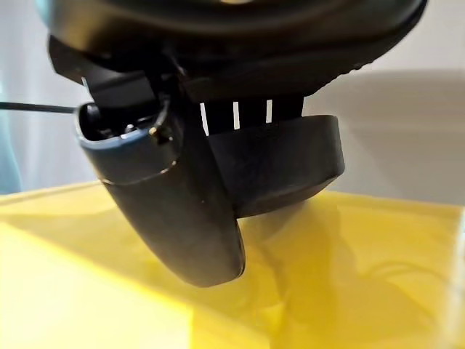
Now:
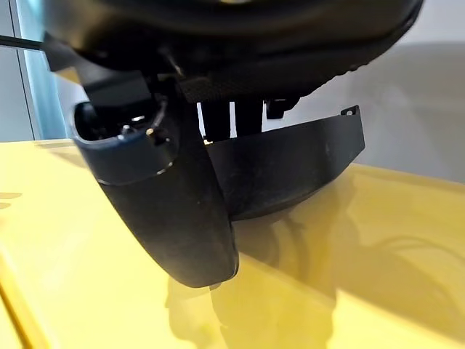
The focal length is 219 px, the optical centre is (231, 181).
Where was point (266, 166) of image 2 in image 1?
moved
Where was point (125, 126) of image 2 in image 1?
on the gripper
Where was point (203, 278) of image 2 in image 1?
on the gripper
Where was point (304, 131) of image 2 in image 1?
on the gripper
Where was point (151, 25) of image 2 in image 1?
on the gripper
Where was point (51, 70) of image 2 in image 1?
on the gripper
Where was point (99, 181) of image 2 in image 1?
on the gripper
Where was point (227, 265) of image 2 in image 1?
on the gripper
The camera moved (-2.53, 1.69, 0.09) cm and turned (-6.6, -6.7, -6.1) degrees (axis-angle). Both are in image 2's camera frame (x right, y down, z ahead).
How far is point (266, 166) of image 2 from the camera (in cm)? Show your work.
Match in image 1: it moved, so can't triangulate
Depth by eye ≈ 8.6 cm
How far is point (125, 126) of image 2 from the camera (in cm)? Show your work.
Match in image 1: it moves with the camera, so can't triangulate
Depth by eye ≈ 5.5 cm
